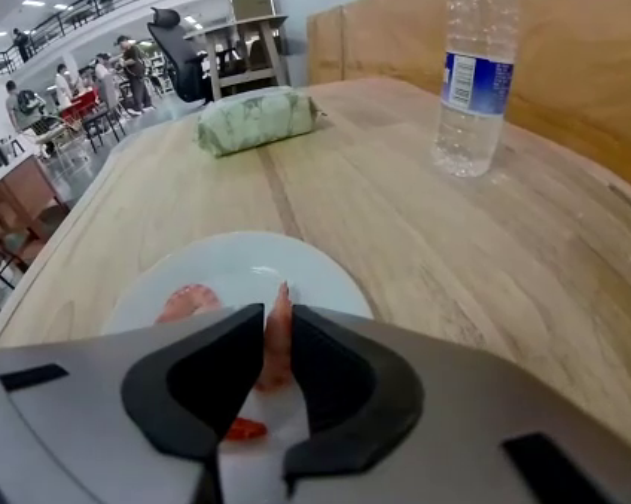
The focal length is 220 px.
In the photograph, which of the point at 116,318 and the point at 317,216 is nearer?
the point at 116,318

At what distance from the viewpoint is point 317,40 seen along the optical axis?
33.72 inches

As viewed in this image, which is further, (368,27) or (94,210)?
(368,27)

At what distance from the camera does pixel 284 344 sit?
0.108 metres

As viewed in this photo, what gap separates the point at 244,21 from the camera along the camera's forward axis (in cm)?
76.2

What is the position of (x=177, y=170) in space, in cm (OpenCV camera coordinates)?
(-19.2, -10.8, 26.2)

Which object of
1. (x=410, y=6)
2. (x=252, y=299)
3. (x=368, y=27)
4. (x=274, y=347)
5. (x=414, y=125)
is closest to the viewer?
(x=274, y=347)

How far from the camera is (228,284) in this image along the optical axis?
0.475 ft

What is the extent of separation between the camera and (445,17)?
305mm

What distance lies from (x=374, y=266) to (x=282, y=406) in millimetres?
98

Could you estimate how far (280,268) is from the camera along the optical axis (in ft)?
0.487

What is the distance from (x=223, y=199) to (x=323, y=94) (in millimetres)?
433

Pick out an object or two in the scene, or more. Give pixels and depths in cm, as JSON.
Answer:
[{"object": "pink shrimp", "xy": [277, 335], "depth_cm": 10.7}]

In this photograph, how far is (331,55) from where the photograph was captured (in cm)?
81.5

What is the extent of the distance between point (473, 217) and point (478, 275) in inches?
2.30

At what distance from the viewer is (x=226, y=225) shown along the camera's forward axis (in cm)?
18.4

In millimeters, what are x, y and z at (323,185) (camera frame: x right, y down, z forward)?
(9, -64, 212)

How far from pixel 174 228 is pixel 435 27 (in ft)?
2.238
